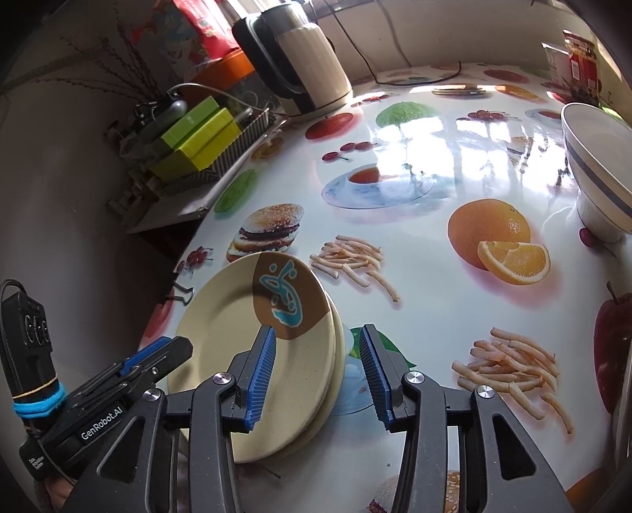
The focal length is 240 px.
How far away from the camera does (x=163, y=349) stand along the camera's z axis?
0.142 metres

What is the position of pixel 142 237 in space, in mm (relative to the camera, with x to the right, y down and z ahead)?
(-747, -130, 844)

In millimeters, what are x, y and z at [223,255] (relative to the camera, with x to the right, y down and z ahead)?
(-106, -14, 265)

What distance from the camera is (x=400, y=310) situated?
14.1 centimetres

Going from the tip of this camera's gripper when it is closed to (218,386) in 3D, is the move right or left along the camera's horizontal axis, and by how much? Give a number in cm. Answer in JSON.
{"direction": "left", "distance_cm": 3.4}

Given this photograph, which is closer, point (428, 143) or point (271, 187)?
point (428, 143)

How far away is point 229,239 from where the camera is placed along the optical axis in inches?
10.92

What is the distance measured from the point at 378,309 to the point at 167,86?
2.973 feet

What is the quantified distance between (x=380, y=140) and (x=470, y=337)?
234 millimetres

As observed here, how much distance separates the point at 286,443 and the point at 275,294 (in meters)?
0.093

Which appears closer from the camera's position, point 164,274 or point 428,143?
point 428,143

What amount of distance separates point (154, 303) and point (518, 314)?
3.860 ft

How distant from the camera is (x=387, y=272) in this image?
160 millimetres

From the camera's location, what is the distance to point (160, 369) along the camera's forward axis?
131 mm

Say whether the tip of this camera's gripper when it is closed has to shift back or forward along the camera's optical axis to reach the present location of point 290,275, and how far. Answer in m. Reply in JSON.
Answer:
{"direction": "forward", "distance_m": 0.023}

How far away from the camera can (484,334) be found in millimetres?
108

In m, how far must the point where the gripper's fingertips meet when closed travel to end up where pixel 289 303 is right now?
0.029

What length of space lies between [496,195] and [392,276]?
0.110m

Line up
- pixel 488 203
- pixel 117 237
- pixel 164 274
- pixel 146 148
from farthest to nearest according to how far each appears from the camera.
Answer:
pixel 164 274
pixel 117 237
pixel 146 148
pixel 488 203

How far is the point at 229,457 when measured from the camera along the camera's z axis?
48 mm

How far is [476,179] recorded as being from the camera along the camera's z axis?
0.161 metres

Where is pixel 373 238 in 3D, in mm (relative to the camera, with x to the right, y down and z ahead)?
(44, -22, 180)

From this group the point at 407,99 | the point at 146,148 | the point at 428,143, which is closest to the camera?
the point at 428,143

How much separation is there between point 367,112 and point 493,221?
27.0 centimetres

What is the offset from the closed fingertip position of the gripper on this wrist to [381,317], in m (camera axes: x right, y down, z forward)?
(0.040, -0.006, 0.015)

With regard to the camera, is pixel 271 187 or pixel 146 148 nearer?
pixel 271 187

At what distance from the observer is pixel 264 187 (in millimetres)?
307
